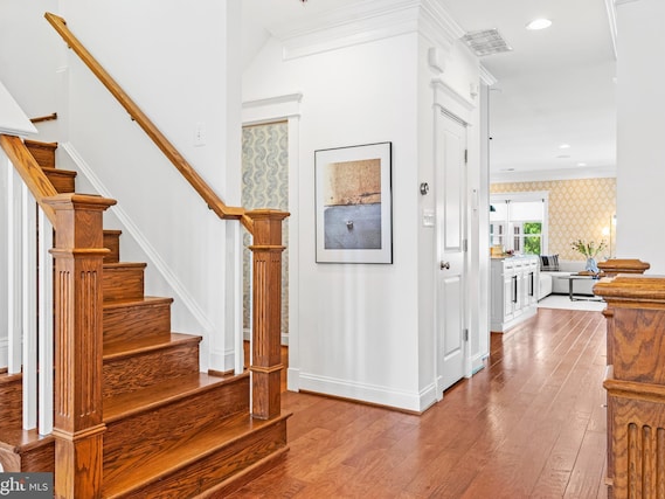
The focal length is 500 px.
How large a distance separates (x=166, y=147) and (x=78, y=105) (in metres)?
1.02

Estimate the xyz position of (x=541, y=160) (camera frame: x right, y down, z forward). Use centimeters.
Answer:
(438, -186, 1038)

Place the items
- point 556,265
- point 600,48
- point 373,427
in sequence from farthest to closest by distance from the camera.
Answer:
point 556,265 → point 600,48 → point 373,427

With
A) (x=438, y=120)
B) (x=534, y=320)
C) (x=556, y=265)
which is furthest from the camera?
(x=556, y=265)

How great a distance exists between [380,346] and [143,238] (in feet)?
5.54

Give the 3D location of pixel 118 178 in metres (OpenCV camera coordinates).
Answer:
(-1.32, -0.44, 3.13)

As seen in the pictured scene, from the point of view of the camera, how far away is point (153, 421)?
2.18 meters

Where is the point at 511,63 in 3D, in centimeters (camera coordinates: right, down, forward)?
(167, -174, 464)

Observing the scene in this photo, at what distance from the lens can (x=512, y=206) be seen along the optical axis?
486 inches

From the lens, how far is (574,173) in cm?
1144

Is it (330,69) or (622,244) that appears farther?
(330,69)

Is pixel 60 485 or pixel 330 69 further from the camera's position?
pixel 330 69

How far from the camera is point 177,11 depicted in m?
2.88

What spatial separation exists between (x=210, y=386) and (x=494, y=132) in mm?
6518

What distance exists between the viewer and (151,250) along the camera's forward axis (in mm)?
2977

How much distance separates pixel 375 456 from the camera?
8.63 ft

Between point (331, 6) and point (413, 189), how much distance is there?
1363 millimetres

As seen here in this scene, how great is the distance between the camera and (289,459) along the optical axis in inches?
102

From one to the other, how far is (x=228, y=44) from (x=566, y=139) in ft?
23.2

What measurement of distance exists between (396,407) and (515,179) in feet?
33.2

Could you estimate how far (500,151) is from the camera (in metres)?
9.21

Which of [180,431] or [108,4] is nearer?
[180,431]

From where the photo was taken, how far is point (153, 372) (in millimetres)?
2468
